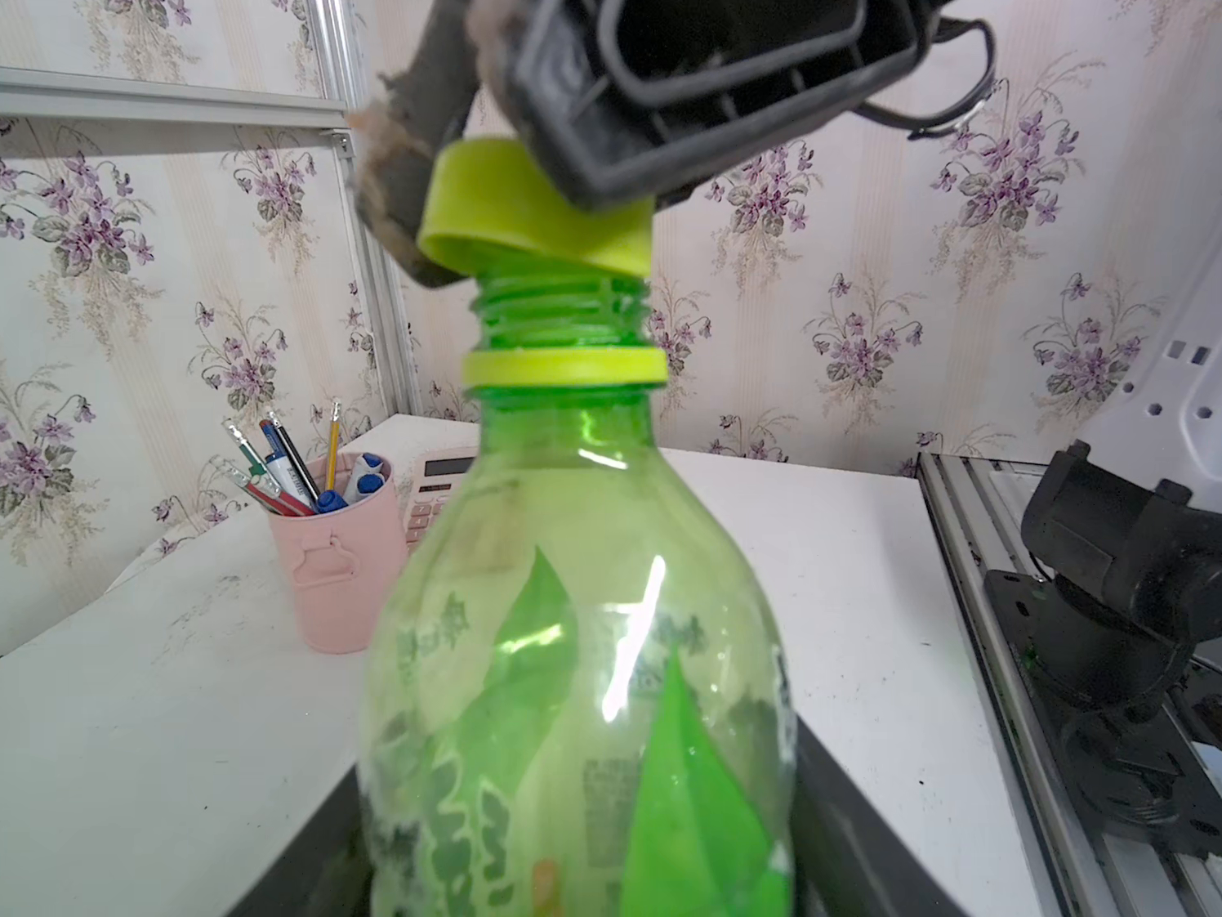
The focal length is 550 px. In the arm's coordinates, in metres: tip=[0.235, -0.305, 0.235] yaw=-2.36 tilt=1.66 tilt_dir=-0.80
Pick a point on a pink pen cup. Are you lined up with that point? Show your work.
Pink pen cup: pixel (341, 552)
Where the gripper would land if lowered straight down: (596, 732)
Offset right in the picture ≈ -0.186 m
Offset up in the picture ≈ 0.259 m
Picture right, in the arm's axes = (cos(yaw), sin(yaw)) = (cos(-2.36), sin(-2.36)) = (-0.710, -0.704)
Picture up, in the arm's axes = (-sin(yaw), cos(yaw)) = (0.704, -0.710)
Move = offset right * picture right + offset up * picture up = -0.186 * (-0.710, -0.704) + 0.259 * (0.704, -0.710) = (0.314, -0.053) m
Goal = tip + move = (0.235, -0.305) + (0.314, -0.053) = (0.549, -0.358) m
Distance to move = sqrt(0.314^2 + (-0.053)^2) = 0.318 m
Lined up (within 0.02 m)? 0.318 >= 0.02, so no
